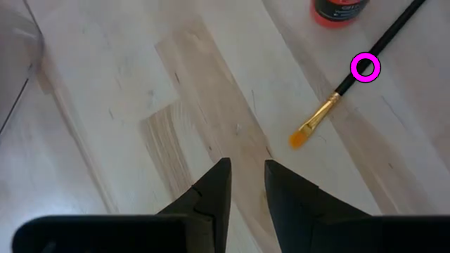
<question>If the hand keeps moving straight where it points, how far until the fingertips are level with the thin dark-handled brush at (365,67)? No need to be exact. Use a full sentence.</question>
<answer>Depth-wise, along the approach, the thin dark-handled brush at (365,67) lies in front of the fingers by 59 millimeters.</answer>
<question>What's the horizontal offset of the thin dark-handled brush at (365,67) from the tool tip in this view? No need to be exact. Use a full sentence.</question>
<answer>The lateral offset of the thin dark-handled brush at (365,67) from the gripper fingertips is 82 millimeters right.</answer>
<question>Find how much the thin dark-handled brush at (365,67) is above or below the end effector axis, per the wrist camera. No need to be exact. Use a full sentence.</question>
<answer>On the wrist cam picture, the thin dark-handled brush at (365,67) is away from where the fingers aim, vertically, by 43 millimeters up.</answer>
